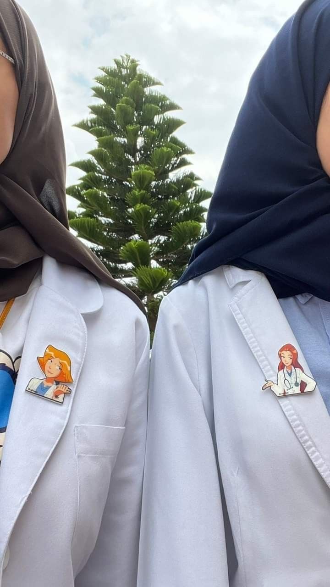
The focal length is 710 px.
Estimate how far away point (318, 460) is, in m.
0.640
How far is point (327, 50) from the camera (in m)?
0.690
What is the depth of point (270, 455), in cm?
64.7
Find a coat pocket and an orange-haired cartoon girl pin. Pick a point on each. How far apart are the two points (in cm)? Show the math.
Coat pocket: pixel (93, 484), depth ~ 64.6 cm
Orange-haired cartoon girl pin: pixel (53, 375), depth ~ 66.1 cm
Gap across the image ~ 10.3 cm
Depth gap = 66.1 - 64.6 = 1.5 cm
Total distance = sqrt(gap across the image**2 + depth gap**2) = sqrt(10.3**2 + 1.5**2) = 10.4 cm
